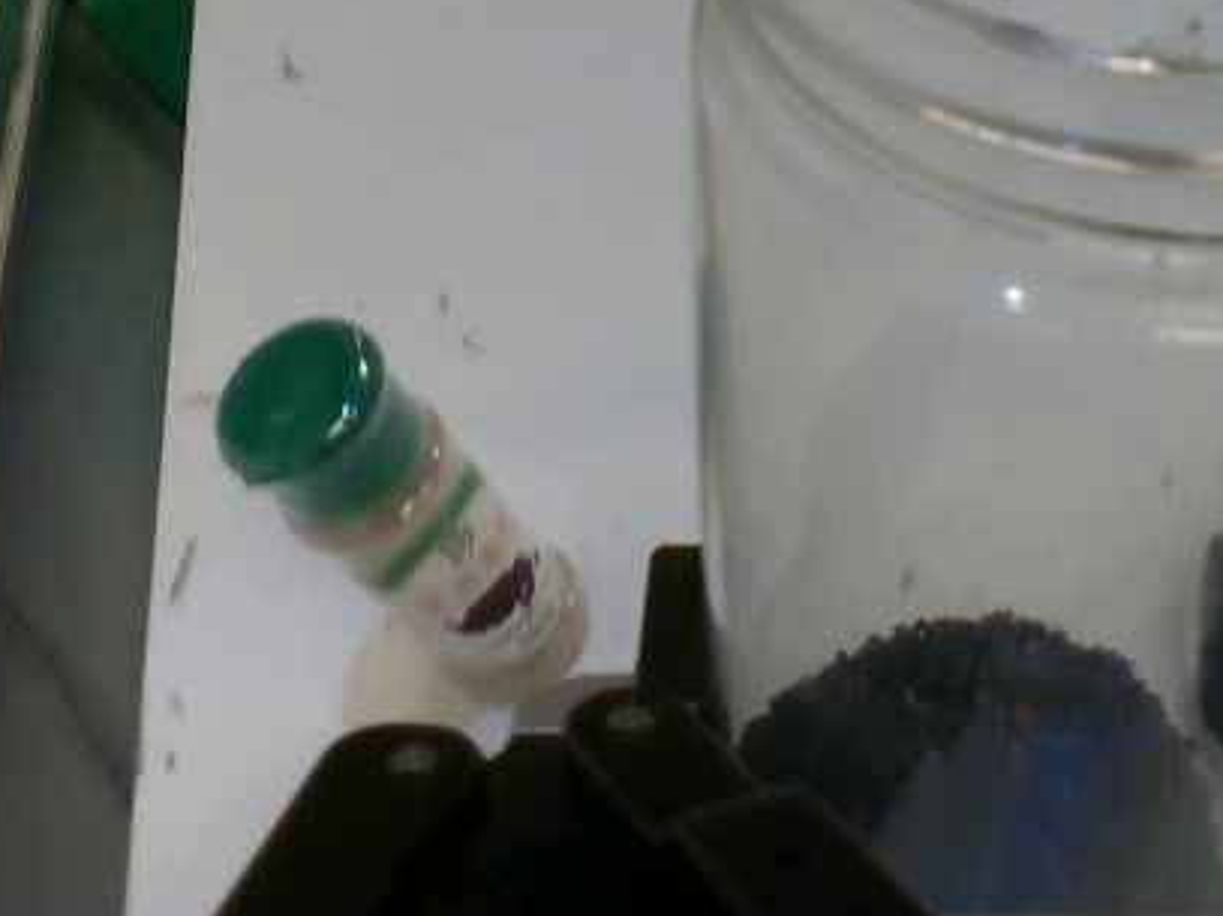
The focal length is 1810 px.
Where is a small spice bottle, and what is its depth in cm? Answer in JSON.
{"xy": [368, 476], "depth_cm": 35.2}
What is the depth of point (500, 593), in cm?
38.9
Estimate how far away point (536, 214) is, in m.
0.50
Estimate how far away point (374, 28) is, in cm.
58.5
